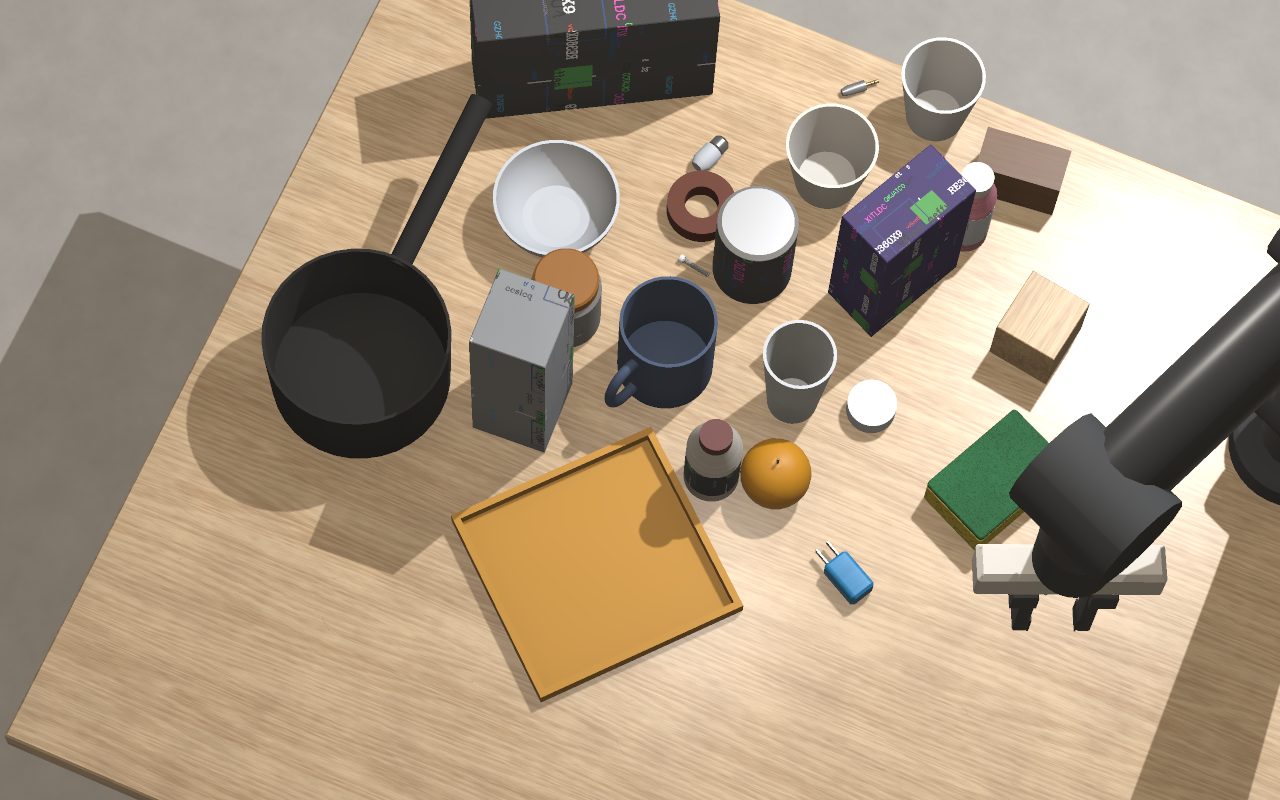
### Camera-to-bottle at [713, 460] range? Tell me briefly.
3.39 meters or so.

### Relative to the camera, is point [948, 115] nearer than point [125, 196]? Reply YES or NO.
YES

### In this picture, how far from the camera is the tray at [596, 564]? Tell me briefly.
Maybe 3.44 meters.

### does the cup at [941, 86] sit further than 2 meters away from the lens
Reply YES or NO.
YES

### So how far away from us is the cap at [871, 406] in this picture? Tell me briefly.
Somewhere near 3.49 meters.

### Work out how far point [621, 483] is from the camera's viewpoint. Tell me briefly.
Somewhere near 3.47 meters.

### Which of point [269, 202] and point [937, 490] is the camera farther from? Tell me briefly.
Point [269, 202] lies farther out.

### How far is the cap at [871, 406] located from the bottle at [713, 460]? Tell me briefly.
Around 0.18 meters, point to point.

